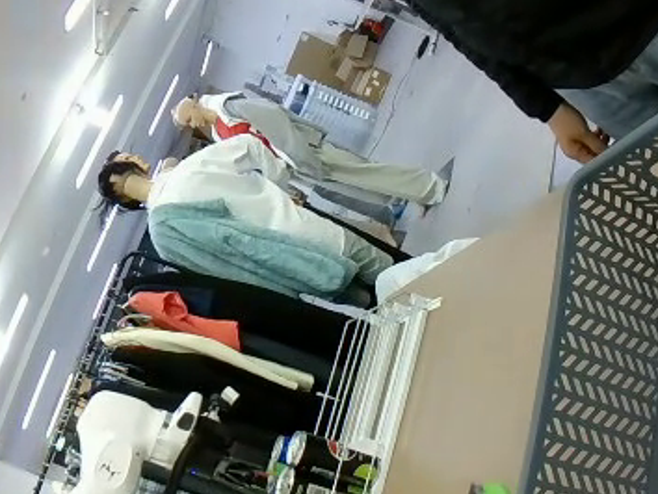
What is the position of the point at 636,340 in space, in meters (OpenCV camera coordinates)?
(0.252, 0.074, 0.507)

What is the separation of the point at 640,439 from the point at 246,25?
16.565 ft

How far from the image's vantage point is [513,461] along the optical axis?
0.661 m

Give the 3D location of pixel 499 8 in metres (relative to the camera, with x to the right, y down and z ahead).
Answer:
(0.198, -0.278, 0.733)

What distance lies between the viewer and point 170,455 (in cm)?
96.9

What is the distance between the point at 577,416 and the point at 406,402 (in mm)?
519

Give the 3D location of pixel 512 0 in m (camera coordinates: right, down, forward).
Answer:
(0.209, -0.281, 0.714)

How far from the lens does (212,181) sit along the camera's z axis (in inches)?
74.06

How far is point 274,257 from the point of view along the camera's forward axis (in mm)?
1874

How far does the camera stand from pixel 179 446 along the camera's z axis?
97.1 centimetres

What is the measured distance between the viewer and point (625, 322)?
506mm

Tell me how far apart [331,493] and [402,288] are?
0.358 metres

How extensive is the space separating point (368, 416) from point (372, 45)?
167.91 inches

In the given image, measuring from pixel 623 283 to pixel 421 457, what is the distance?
17.40 inches

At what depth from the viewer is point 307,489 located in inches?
39.55

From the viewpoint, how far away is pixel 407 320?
3.463 feet

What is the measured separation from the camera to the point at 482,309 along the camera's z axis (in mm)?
850

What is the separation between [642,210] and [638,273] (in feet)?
0.182
